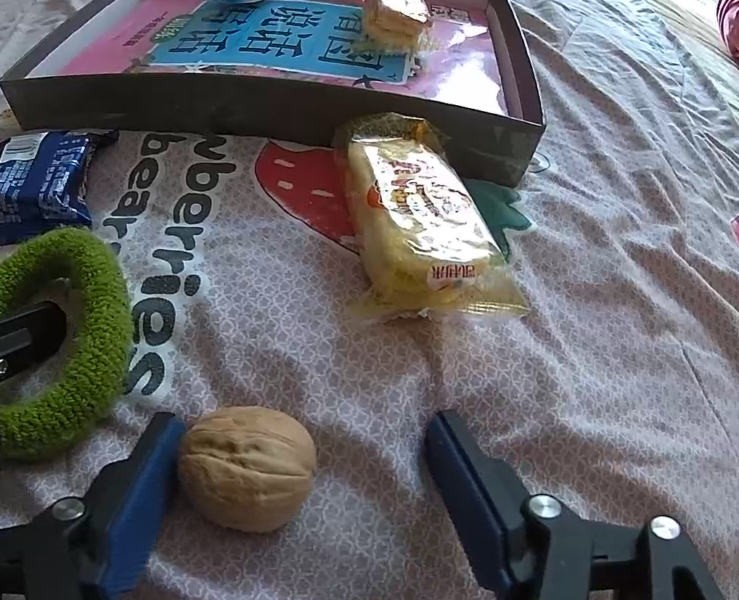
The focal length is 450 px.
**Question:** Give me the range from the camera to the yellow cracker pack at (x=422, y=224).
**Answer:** around 0.138 metres

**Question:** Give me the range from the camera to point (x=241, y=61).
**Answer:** around 0.231 metres

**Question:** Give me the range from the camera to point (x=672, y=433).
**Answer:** around 0.131 metres

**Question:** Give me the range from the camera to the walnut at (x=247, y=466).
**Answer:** around 0.093 metres

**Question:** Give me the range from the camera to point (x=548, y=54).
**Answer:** around 0.283 metres

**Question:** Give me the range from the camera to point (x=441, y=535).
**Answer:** around 0.105 metres

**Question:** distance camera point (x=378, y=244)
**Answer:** around 0.138 metres

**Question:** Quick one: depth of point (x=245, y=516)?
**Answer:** around 0.092 metres

